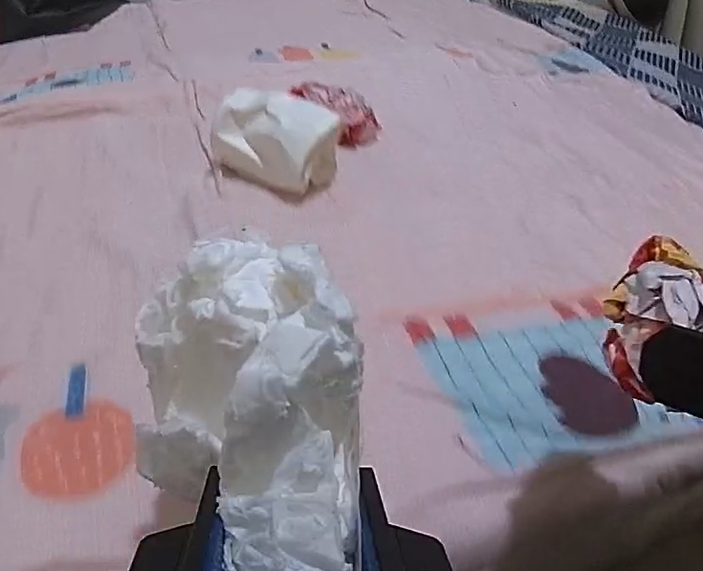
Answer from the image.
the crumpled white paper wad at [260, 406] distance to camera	4 inches
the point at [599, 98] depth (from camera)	23 inches
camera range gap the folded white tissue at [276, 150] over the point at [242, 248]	8 inches
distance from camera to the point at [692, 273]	6 inches
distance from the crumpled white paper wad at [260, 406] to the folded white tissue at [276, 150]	10 inches
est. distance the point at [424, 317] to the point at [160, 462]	7 inches
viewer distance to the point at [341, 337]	4 inches
